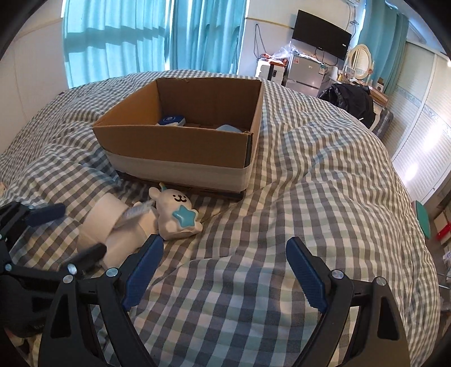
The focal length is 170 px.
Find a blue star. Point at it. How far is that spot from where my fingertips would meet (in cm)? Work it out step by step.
Where the fingertips would meet: pixel (226, 237), depth ≈ 12.9 cm
Blue star: pixel (178, 217), depth ≈ 18.2 cm
Forward = object depth - fingertip depth = 18.2 - 12.9 = 5.3 cm
Right of the fingertips ≈ -5.2 cm
Down from the fingertips ≈ -0.6 cm
Distance = sqrt(forward^2 + right^2 + down^2) = sqrt(5.3^2 + (-5.2)^2 + (-0.6)^2) = 7.4 cm
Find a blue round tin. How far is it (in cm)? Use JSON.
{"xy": [170, 120], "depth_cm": 32.2}
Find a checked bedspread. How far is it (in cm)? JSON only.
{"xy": [310, 198], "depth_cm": 19.5}
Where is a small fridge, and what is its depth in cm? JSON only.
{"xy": [306, 73], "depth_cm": 139.0}
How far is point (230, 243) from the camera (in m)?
0.169
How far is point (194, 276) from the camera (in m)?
0.136
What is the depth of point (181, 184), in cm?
22.4
